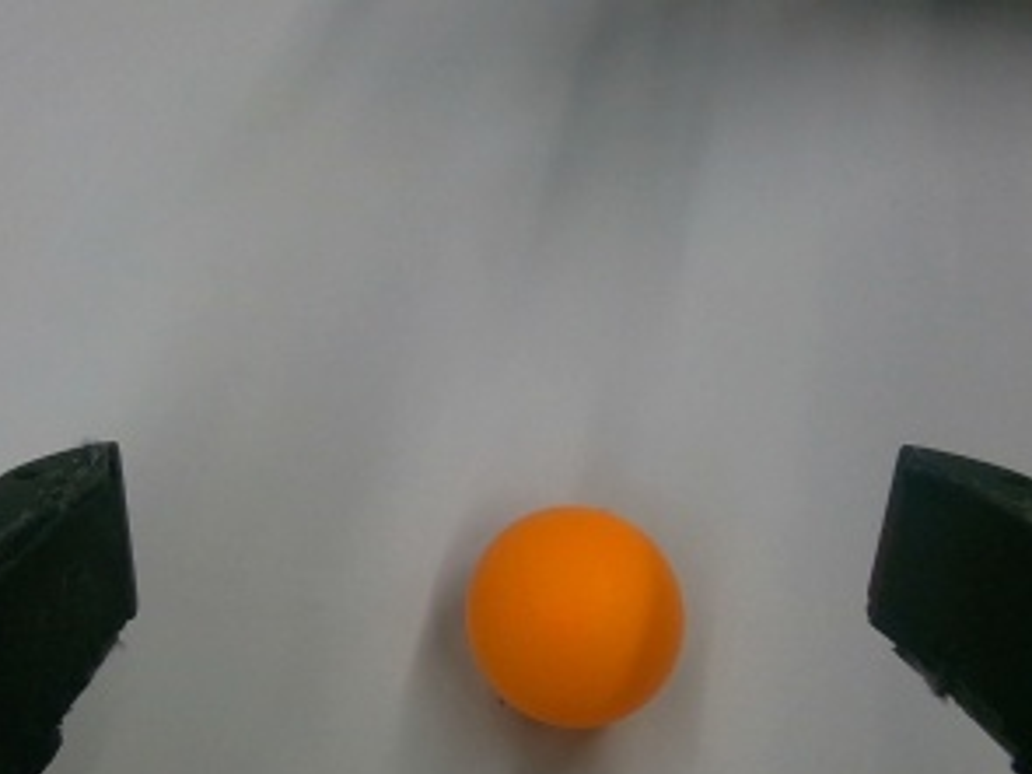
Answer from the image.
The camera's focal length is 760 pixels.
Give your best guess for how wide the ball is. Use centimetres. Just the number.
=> 3.9
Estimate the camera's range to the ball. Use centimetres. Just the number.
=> 13.2
